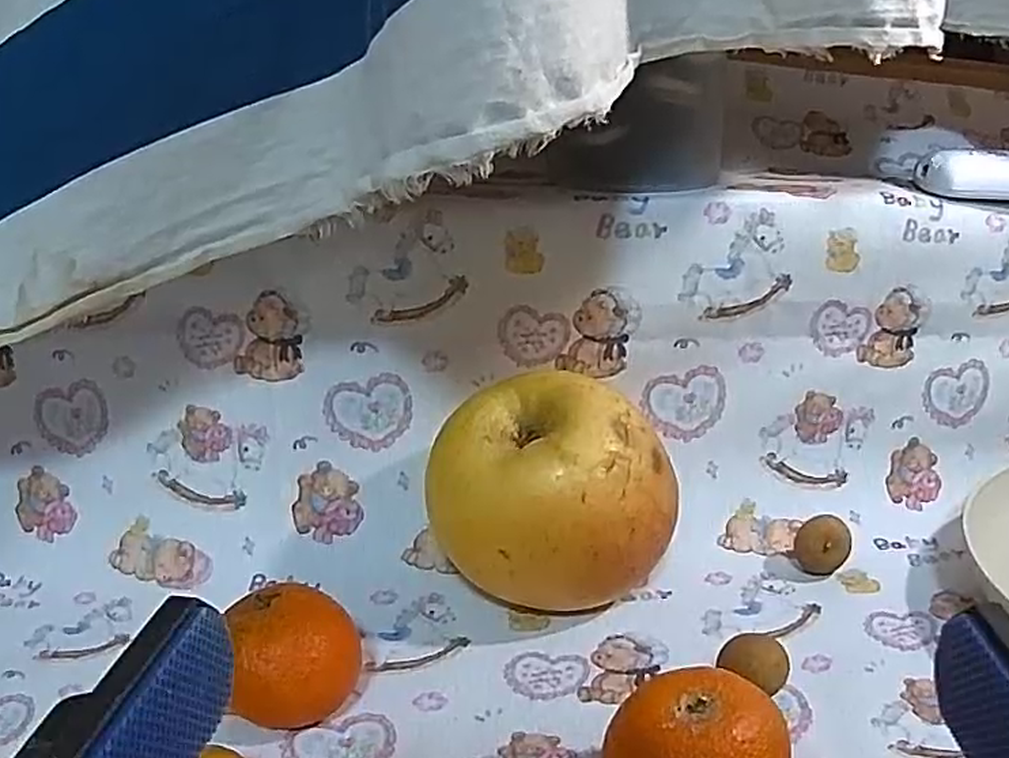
Question: Is the big yellow apple small enough across to fit a 20 cm opening?
Answer: Yes

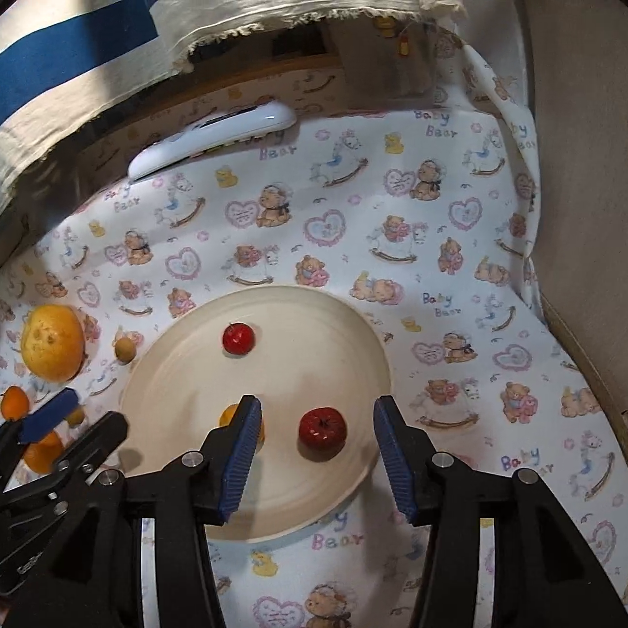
Question: Is the small red fruit located at column 238, row 338 small enough across to fit a 1 cm opening?
Answer: No

